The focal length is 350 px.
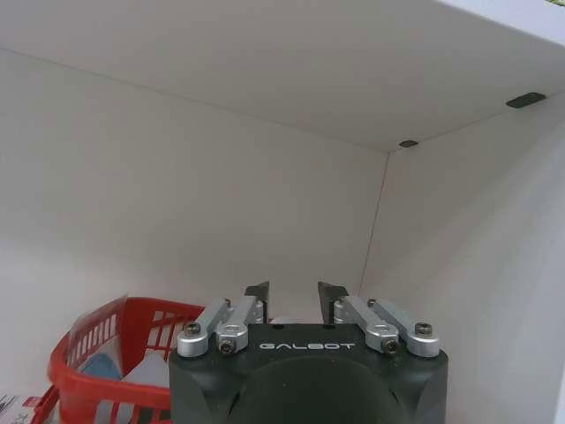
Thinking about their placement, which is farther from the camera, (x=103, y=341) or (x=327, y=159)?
(x=327, y=159)

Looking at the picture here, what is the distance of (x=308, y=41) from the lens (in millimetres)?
202

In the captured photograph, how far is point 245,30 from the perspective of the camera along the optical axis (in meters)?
0.205

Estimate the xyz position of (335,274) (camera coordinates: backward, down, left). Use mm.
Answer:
(-392, 67, -64)

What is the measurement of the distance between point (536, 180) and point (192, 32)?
228 mm

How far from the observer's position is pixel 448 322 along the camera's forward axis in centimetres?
24.4

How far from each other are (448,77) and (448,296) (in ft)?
0.494

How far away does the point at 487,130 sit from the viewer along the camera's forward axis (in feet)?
0.812

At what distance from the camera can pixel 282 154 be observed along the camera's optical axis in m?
0.380

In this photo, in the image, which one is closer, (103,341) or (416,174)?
(103,341)

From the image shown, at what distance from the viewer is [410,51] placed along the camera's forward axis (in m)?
0.189

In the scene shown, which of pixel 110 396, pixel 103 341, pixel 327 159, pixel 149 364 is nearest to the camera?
pixel 110 396

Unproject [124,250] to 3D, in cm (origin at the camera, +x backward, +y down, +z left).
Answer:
(-35.3, 3.7, 15.8)

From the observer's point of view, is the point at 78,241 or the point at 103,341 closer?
the point at 103,341

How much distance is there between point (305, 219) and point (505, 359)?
9.03 inches

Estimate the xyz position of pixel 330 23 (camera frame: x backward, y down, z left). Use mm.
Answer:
(-179, -100, -27)

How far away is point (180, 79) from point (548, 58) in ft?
0.867

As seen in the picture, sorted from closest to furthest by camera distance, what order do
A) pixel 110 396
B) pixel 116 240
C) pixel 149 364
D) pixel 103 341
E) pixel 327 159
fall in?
pixel 110 396 → pixel 103 341 → pixel 149 364 → pixel 116 240 → pixel 327 159

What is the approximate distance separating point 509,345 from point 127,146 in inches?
14.07

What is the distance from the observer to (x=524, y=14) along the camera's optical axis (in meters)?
0.155

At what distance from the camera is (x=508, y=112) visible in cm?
23.2

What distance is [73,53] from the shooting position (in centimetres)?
30.1

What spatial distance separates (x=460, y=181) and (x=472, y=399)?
15.1cm
